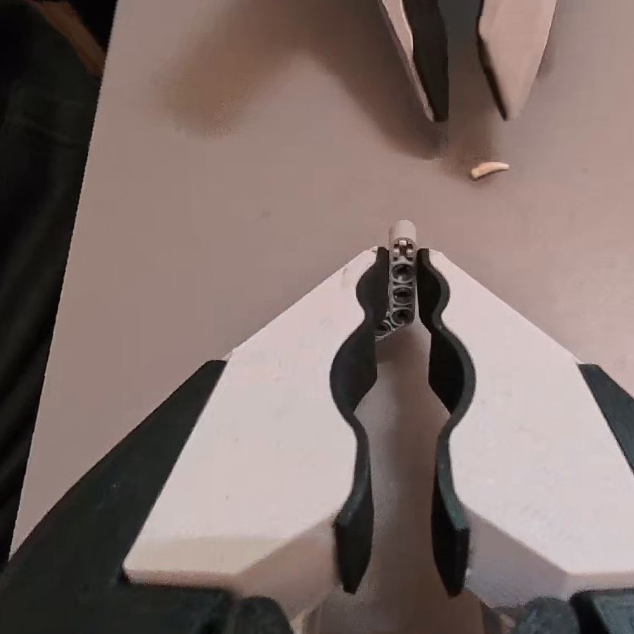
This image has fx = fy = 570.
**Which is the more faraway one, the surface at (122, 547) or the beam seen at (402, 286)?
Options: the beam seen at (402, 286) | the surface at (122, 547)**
the beam seen at (402, 286)

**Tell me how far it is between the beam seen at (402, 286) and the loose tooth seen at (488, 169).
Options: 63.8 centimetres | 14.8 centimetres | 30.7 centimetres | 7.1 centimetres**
7.1 centimetres

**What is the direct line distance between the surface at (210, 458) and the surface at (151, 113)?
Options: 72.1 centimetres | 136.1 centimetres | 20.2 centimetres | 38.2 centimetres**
20.2 centimetres

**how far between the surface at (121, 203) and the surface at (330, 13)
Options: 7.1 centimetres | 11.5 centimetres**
11.5 centimetres

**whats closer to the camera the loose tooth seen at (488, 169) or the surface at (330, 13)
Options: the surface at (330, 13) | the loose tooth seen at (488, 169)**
the loose tooth seen at (488, 169)

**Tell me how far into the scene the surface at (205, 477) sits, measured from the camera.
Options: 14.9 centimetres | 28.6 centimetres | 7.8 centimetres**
7.8 centimetres

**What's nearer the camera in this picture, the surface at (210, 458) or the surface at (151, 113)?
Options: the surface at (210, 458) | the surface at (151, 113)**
the surface at (210, 458)

